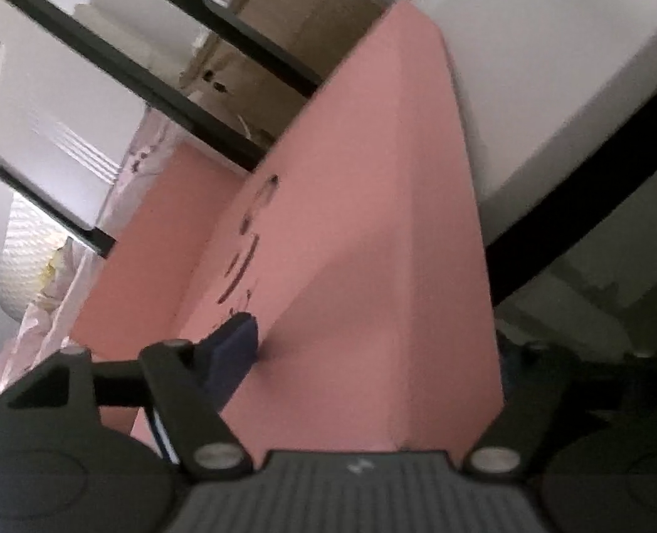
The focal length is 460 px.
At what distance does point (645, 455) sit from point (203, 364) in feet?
0.311

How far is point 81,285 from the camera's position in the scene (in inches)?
28.29

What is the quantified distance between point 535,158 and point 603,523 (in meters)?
0.141

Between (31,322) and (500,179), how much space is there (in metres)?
1.370

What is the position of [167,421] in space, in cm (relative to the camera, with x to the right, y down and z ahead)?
(-2.6, 2.6, 7.0)

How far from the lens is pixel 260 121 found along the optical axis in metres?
1.048

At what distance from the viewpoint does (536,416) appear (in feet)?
0.222

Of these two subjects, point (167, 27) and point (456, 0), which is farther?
point (167, 27)

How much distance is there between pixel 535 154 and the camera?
0.510 ft

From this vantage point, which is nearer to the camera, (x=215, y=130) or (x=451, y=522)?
(x=451, y=522)

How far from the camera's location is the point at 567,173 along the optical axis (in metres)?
0.157

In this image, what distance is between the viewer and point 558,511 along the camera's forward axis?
4.6 centimetres

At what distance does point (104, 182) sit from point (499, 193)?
25.10 inches

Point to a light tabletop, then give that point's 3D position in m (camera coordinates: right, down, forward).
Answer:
(609,15), at (0.113, -0.099, 0.144)

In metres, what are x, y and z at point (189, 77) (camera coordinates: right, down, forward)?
(-0.318, -0.413, 0.955)

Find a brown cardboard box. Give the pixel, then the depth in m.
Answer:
[306,15], 0.881 m

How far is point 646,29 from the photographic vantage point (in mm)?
123

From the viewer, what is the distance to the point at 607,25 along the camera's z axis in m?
0.144

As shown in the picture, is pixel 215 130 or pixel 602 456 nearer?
pixel 602 456
